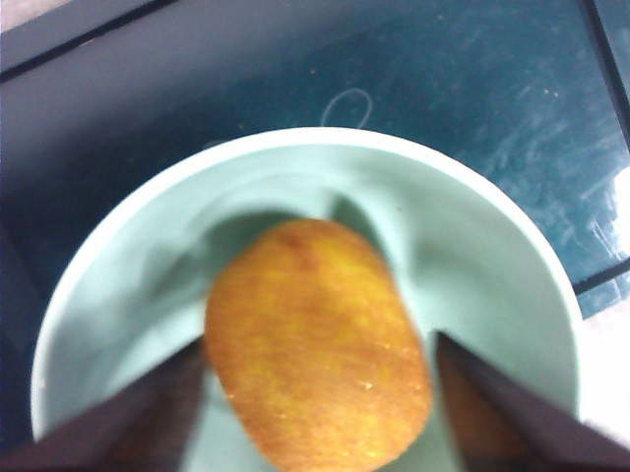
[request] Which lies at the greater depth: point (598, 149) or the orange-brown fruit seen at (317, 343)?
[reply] point (598, 149)
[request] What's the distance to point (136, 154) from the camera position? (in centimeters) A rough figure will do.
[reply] 14
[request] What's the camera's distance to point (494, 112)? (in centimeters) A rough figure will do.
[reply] 15
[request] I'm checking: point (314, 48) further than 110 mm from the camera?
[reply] Yes
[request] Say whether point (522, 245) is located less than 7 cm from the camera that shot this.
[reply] No
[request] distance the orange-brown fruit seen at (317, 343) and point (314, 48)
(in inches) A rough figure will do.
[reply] 4
